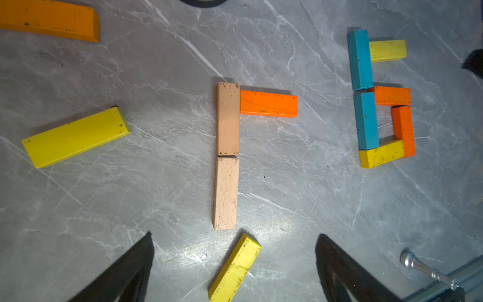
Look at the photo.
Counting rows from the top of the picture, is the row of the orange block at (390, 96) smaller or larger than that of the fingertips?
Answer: Smaller
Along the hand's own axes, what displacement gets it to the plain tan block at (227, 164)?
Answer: Left by 0.5 in / down by 1.1 in / forward by 4.9 in
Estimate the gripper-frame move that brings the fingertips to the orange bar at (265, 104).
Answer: Right by 1.6 in / up by 1.3 in / forward by 6.8 in
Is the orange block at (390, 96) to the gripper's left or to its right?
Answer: Right
